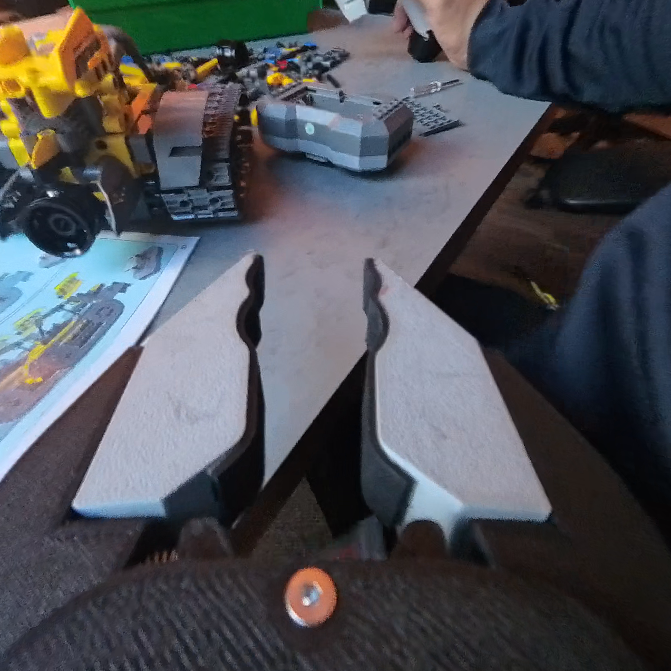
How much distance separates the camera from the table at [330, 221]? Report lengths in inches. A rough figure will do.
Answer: 10 in
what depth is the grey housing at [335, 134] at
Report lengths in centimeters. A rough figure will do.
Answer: 26 cm
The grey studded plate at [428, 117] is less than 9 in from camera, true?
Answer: No
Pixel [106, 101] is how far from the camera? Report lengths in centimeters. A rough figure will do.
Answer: 19 cm
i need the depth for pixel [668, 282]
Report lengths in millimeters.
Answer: 169 mm
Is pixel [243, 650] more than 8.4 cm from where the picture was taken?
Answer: No
